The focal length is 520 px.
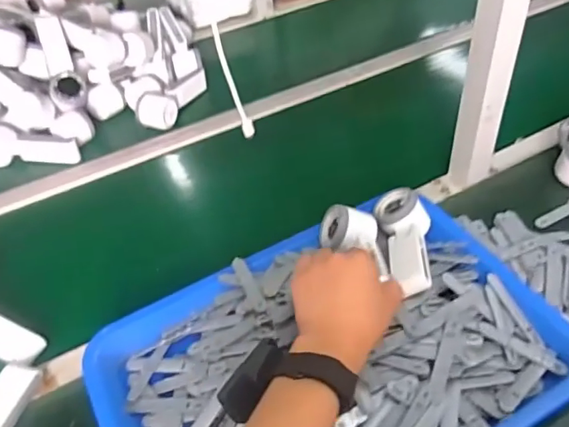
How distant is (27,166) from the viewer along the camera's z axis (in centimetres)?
92.6

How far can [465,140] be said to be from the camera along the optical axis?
2.384 feet

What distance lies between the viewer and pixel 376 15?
6.394 feet

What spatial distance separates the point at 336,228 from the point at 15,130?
0.635m

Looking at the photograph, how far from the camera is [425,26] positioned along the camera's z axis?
1939 millimetres

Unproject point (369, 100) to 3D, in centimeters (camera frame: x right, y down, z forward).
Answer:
(15.8, -20.8, 96.5)

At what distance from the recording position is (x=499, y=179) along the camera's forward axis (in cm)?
78.7

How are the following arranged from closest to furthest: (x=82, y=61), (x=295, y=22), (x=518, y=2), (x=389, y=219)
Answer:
(x=518, y=2) → (x=389, y=219) → (x=82, y=61) → (x=295, y=22)

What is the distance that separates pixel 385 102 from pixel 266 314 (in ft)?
1.745

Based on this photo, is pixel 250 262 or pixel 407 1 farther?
pixel 407 1

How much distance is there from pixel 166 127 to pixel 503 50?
22.85 inches

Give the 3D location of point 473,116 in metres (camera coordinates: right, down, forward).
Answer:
(0.249, -0.128, 0.690)

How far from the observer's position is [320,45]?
6.535 feet

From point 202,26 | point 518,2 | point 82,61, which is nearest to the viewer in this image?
point 518,2

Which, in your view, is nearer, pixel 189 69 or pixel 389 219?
pixel 389 219

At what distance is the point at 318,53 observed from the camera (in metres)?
2.010

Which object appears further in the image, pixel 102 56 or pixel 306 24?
pixel 306 24

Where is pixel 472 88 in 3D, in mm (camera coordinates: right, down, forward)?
(239, -160, 665)

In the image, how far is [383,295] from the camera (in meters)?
0.489

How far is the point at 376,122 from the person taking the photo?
38.27 inches

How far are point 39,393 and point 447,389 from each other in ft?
1.464

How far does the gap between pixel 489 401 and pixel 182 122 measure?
746 millimetres

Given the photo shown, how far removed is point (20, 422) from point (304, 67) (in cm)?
169.1
